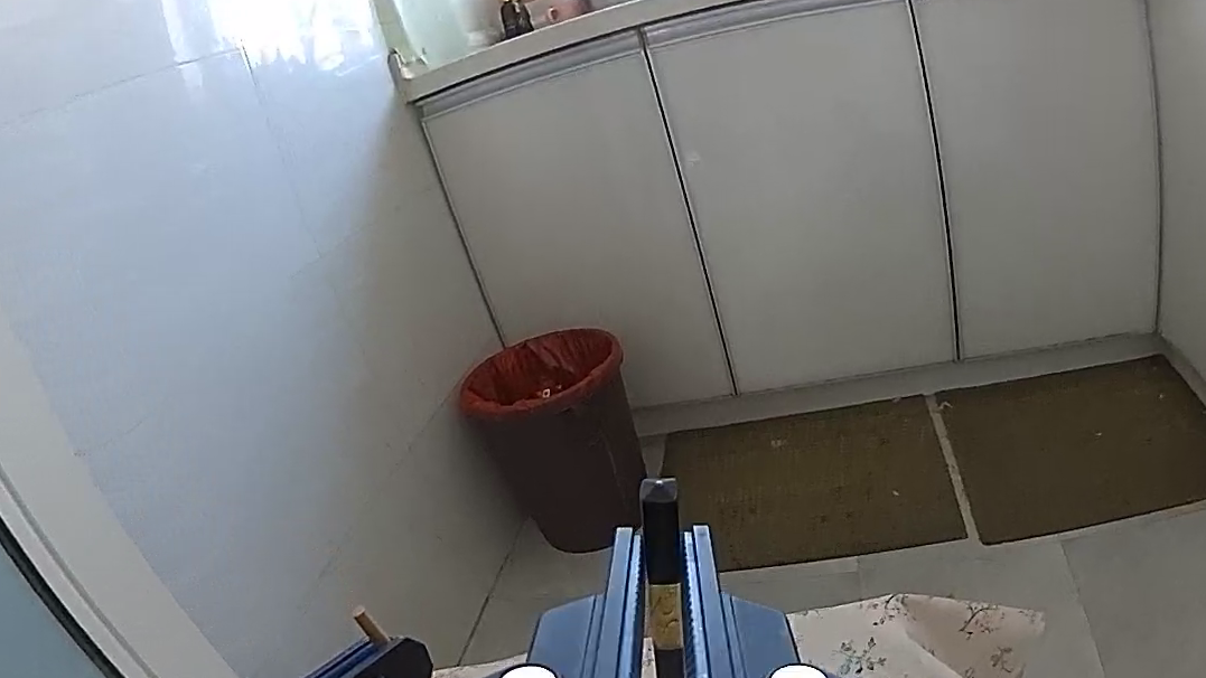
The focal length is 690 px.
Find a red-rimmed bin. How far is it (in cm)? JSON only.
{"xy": [548, 403], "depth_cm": 94.5}
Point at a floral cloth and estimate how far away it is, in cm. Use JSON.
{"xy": [927, 676], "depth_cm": 45.8}
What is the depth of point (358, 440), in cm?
83.5
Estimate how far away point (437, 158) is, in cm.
108.2
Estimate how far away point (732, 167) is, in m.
1.022
